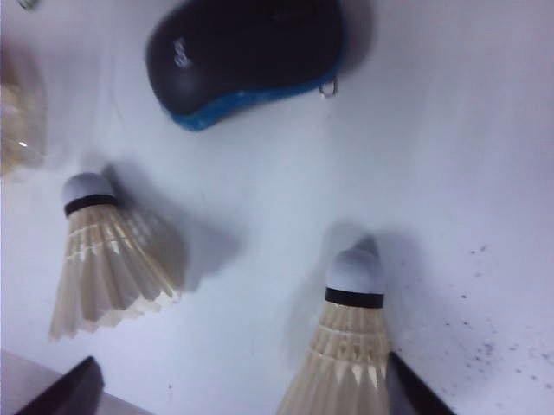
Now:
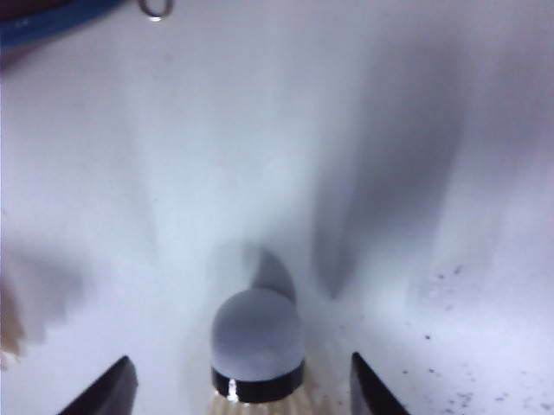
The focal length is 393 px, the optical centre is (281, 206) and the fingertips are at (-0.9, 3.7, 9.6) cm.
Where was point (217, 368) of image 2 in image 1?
[330, 286]
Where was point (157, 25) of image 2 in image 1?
[327, 100]
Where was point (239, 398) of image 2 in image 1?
[344, 304]
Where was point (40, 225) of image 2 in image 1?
[223, 205]
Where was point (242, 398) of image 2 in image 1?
[346, 303]
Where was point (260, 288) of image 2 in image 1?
[358, 248]
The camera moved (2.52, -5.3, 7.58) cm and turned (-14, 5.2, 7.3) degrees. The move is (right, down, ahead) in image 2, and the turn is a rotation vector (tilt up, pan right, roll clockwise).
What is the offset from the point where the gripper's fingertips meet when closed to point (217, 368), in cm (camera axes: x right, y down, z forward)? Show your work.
In image 1: (330, 286)
Lens distortion: small
Without the rotation = (330, 286) rotated by (14, -5.2, -7.3) degrees = (297, 184)
Shift in y = 184 − 368 = -184 px
Pixels from centre = 184 − 206 = -22 px
Depth = (focal length × move down − pixels from centre × move ahead) ÷ shift = (393 × (-5.3) − (-22) × 7.58) ÷ (-184) = (-2082.9 − (-166.76)) ÷ (-184) = -1916.14 ÷ (-184) = 10.4 cm
Right of the camera = (x − centre x) × depth ÷ focal length = (217 − 281) × 10.4 ÷ 393 = -1.7 cm
Down from the camera = (y − centre y) × depth ÷ focal length = (368 − 206) × 10.4 ÷ 393 = 4.3 cm
Offset = (right, down, depth) − fingertips = (-1.7, 4.3, 10.4) − (-0.9, 3.7, 9.6) = (-0.8, 0.6, 0.8) cm
Between the fingers? yes
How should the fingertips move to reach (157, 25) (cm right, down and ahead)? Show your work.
In image 1: (327, 100)
Lens distortion: small
Without the rotation = (327, 100) rotated by (14, -5.2, -7.3) degrees = (272, -15)
Shift in x = 272 − 157 = 115 px
Pixels from centre = 272 − 281 = -9 px
Depth = (focal length × move right − pixels from centre × move ahead) ÷ shift = (393 × 2.52 − (-9) × 7.58) ÷ 115 = (990.36 − (-68.22)) ÷ 115 = 1058.58 ÷ 115 = 9.2 cm
Right of the camera = (x − centre x) × depth ÷ focal length = (157 − 281) × 9.2 ÷ 393 = -2.9 cm
Down from the camera = (y − centre y) × depth ÷ focal length = (25 − 206) × 9.2 ÷ 393 = -4.2 cm
Offset = (right, down, depth) − fingertips = (-2.9, -4.2, 9.2) − (-0.9, 3.7, 9.6) = (-2.0, -7.9, -0.4) cm
Between the fingers? no
